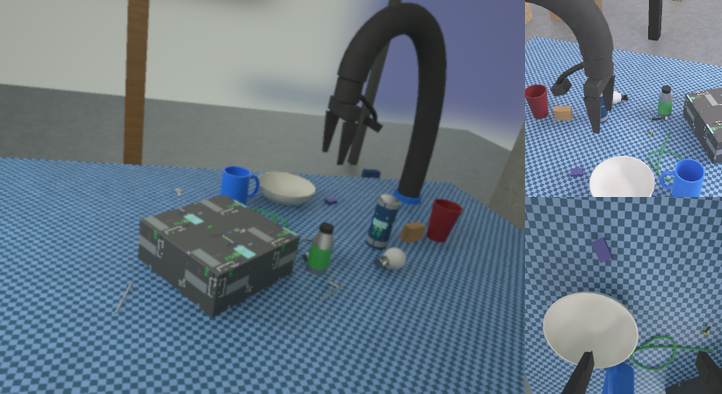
Q: Could you tell me how far apart the bolt @ (706, 330) and the mug @ (619, 380) really are? (Unit: millimetres) No need to be exact.
A: 220 mm
Q: Is the mug @ (619, 380) out past 200 mm from the camera?
A: yes
Q: Depth estimate for the bowl @ (591, 329), please. (Unit: millimetres) No need to be exact.
A: 310 mm
Q: Estimate the camera's range to the surface at (681, 240). (Unit: millimetres) No need to be exact.
A: 227 mm
Q: Give the depth of the surface at (595, 375) relative to the camera. (Unit: millimetres) No need to be exact.
A: 378 mm
